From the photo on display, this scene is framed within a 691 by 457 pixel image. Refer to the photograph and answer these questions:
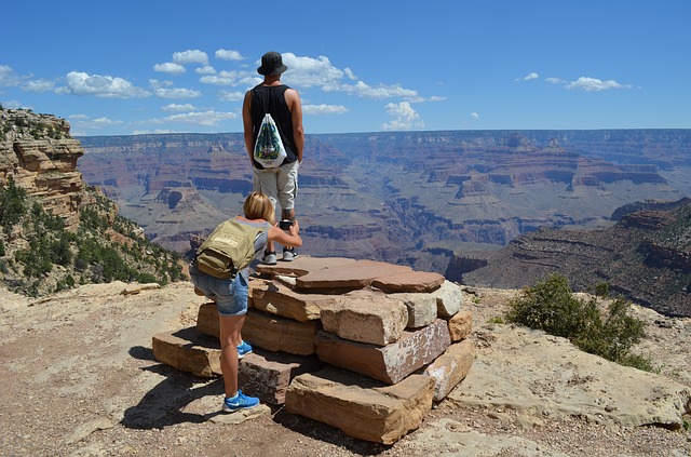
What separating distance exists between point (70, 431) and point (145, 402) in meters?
0.93

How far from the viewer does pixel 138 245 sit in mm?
33750

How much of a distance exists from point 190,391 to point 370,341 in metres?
2.64

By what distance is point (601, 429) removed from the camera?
19.9 feet

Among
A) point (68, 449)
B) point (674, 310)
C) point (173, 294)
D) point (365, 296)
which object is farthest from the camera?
point (674, 310)

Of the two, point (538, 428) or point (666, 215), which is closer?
point (538, 428)

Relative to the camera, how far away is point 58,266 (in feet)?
76.4

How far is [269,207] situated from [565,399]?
453cm

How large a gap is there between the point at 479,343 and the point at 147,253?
29271mm

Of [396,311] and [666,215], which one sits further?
[666,215]

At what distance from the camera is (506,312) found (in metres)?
11.2

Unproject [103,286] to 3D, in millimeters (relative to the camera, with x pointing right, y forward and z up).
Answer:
(-6425, 13523, -1545)

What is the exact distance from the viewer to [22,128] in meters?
30.4

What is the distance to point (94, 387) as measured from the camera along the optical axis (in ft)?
23.3

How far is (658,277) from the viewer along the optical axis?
194 feet

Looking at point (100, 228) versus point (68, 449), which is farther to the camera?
point (100, 228)

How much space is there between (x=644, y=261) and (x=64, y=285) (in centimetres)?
6749

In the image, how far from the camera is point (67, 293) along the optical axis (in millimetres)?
13117

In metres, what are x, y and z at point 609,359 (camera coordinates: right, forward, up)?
(4.65, 8.98, -2.30)

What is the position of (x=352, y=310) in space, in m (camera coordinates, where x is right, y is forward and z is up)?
(0.08, 6.02, -0.97)

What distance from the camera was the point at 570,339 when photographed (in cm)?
946

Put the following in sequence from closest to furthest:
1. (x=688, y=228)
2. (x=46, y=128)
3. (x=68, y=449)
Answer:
(x=68, y=449)
(x=46, y=128)
(x=688, y=228)

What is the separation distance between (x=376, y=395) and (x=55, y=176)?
31.5 m
